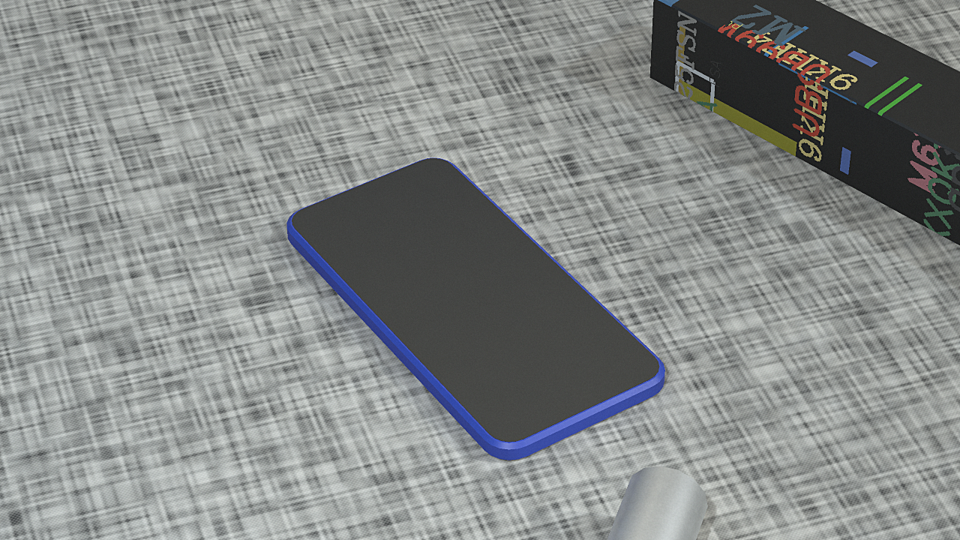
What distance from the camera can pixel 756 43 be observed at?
3.092 feet

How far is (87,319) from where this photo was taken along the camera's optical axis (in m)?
0.885

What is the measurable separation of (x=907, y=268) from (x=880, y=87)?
0.071 m

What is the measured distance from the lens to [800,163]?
95.1 cm

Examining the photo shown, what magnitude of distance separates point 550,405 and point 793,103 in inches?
7.00

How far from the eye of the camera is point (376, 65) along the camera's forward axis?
100.2 centimetres

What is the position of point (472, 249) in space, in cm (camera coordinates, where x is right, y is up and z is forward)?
(-0.3, 0.8, 90.0)

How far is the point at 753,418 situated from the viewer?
84.4cm

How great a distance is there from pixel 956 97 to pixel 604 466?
0.208 metres

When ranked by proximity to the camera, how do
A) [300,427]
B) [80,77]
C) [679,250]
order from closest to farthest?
[300,427] → [679,250] → [80,77]

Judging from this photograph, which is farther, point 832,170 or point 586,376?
point 832,170

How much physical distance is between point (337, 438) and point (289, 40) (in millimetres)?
236

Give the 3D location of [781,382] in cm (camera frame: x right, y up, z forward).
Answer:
(10.5, -3.9, 85.7)

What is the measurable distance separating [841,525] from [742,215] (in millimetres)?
162

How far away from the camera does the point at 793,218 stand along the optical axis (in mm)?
926

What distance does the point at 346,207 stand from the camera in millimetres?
919

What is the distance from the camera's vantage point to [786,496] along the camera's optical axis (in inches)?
32.10

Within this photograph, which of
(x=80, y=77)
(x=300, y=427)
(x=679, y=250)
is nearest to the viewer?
(x=300, y=427)

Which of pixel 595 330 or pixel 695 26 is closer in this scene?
pixel 595 330

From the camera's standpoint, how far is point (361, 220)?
913mm

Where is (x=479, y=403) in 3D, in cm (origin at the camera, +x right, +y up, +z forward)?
(0.0, -4.6, 83.8)

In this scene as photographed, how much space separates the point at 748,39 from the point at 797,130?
0.131 feet

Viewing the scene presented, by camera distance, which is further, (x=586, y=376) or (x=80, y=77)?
(x=80, y=77)
